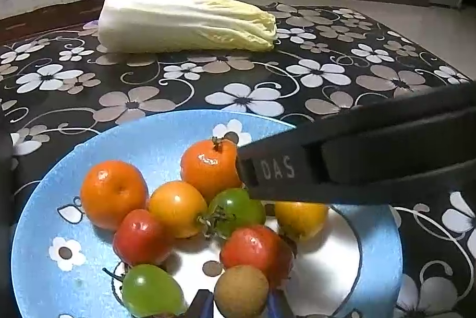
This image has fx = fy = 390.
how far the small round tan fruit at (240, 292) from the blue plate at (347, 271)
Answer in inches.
3.2 inches
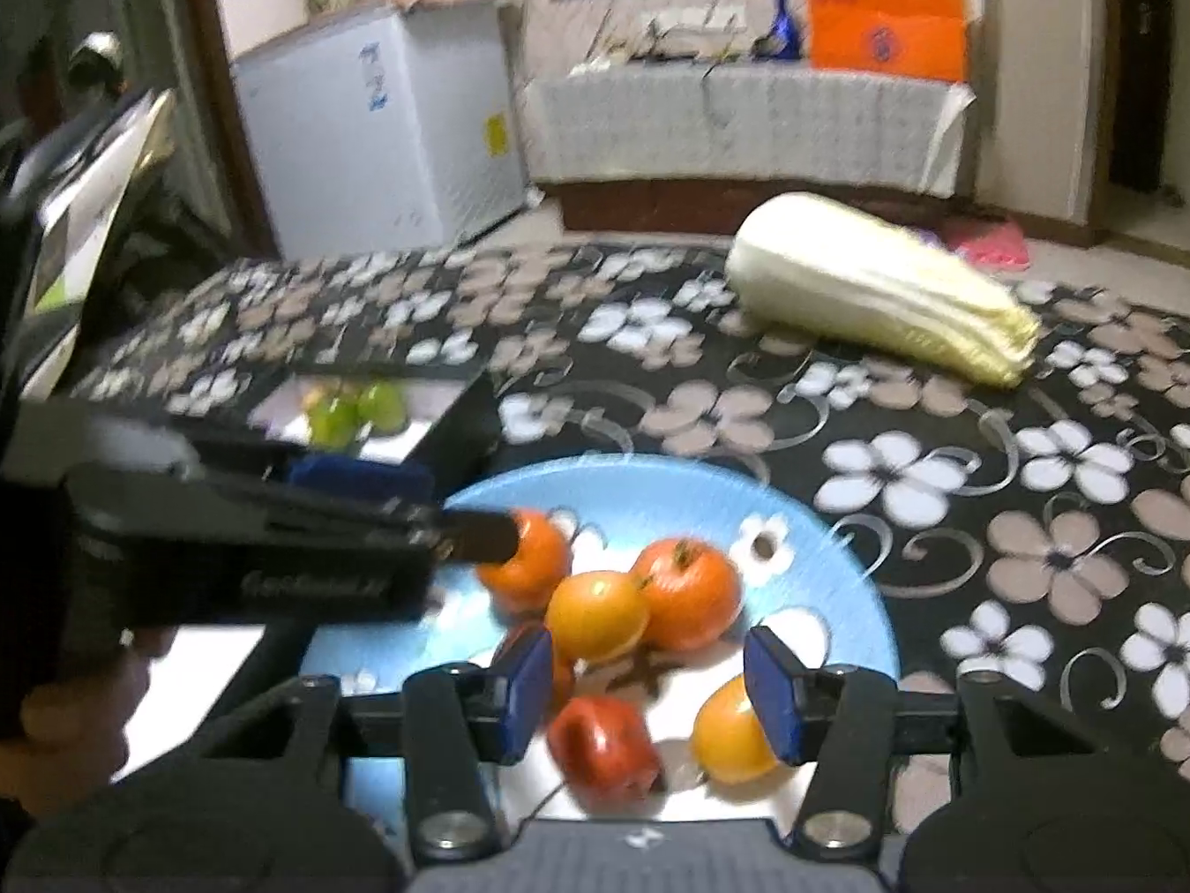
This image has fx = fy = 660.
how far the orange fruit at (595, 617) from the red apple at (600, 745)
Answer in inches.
1.6 inches
